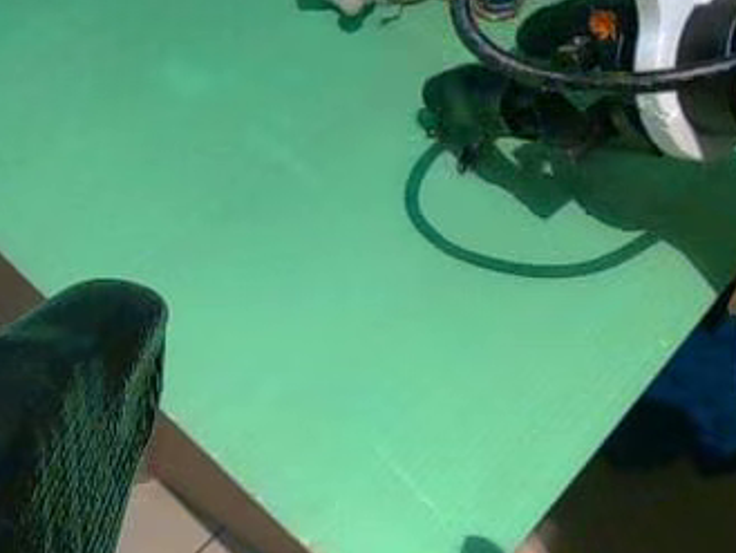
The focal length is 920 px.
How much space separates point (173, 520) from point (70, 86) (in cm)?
53.9

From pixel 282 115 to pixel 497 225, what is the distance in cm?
10.3

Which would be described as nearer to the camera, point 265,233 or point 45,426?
point 45,426

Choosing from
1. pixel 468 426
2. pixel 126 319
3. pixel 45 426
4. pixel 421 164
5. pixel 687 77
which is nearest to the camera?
pixel 45 426

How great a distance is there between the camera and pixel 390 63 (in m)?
0.40

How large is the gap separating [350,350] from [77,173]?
134 mm

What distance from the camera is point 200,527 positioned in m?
0.83

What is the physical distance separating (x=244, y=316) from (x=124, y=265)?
0.167 feet

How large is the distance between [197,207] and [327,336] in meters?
0.08

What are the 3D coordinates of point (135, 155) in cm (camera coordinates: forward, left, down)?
(36.8, 9.4, -4.9)

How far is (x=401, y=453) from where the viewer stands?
303mm

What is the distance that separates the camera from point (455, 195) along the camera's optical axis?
0.36m

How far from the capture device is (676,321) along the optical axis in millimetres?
335

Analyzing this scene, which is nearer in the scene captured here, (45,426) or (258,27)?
(45,426)

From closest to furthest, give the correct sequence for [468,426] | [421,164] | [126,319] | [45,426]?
1. [45,426]
2. [126,319]
3. [468,426]
4. [421,164]

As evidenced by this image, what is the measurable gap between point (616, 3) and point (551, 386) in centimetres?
13.1

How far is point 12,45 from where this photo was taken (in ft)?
1.31

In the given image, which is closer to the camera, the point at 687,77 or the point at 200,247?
the point at 687,77

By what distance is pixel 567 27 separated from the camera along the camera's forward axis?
306 millimetres

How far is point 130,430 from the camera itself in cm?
9.3

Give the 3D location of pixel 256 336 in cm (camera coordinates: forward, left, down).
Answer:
(32.4, 4.0, 2.2)

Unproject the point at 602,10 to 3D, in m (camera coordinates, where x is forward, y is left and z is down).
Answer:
(0.294, -0.077, -0.087)

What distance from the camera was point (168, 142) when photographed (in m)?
0.37
